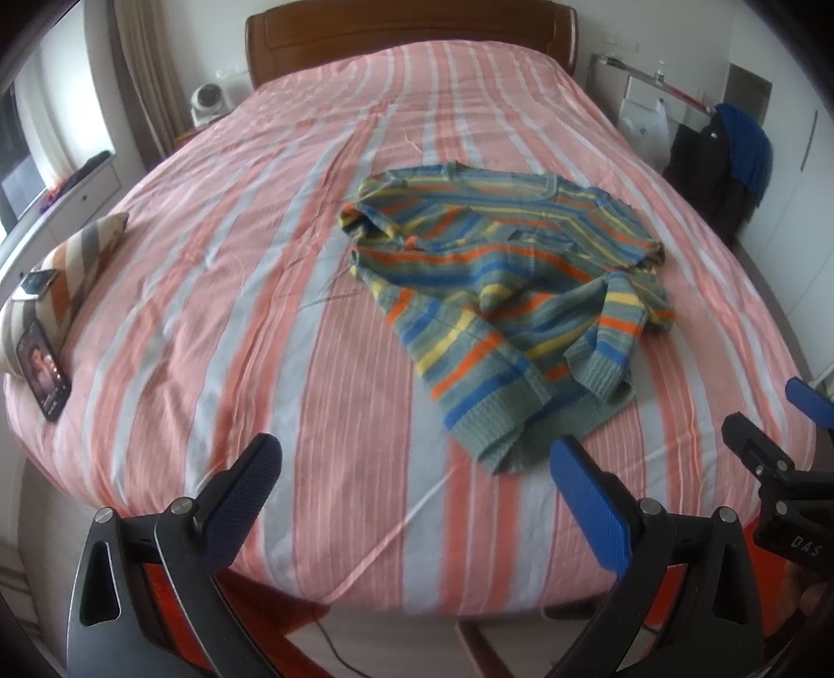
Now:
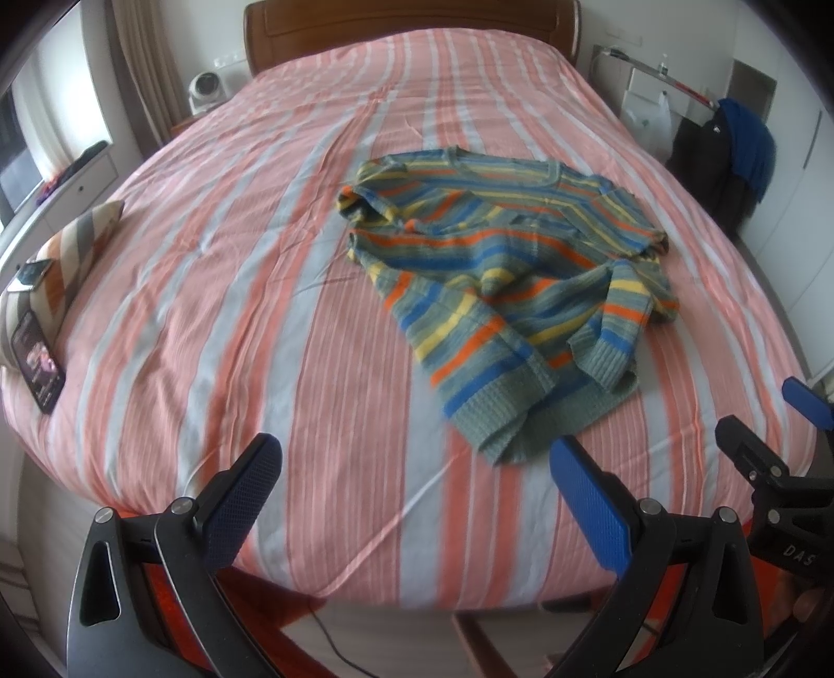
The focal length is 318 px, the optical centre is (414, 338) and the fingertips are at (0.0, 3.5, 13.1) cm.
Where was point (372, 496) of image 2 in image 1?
[376, 504]
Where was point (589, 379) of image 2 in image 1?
[586, 391]
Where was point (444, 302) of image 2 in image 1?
[444, 318]
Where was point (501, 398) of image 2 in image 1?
[499, 410]
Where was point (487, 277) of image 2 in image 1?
[485, 292]
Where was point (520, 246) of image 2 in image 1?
[517, 262]
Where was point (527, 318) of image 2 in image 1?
[524, 333]
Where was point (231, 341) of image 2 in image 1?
[237, 354]
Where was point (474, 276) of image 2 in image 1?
[472, 292]
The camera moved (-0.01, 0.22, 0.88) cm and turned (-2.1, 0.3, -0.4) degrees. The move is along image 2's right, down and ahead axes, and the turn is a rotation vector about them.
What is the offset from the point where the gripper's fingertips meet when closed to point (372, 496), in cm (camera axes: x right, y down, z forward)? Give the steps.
Same point in image 1: (376, 504)
Lens distortion: too large to triangulate
Depth by eye ≈ 18.7 cm
Right of the camera ≈ -2.7 cm
Down from the camera ≈ 10.3 cm
From the fingertips = (right, down, depth) − fingertips = (-2.7, 10.3, 18.7) − (0.0, 3.5, 13.1) = (-2.7, 6.8, 5.6) cm
Between the fingers? no
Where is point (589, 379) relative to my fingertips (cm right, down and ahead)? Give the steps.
Same point in image 1: (586, 391)
Lens distortion: too large to triangulate
Depth by eye ≈ 21.0 cm
Right of the camera ≈ 13.1 cm
Down from the camera ≈ 3.1 cm
From the fingertips = (right, down, depth) − fingertips = (13.1, 3.1, 21.0) − (0.0, 3.5, 13.1) = (13.1, -0.4, 7.9) cm
Between the fingers? no
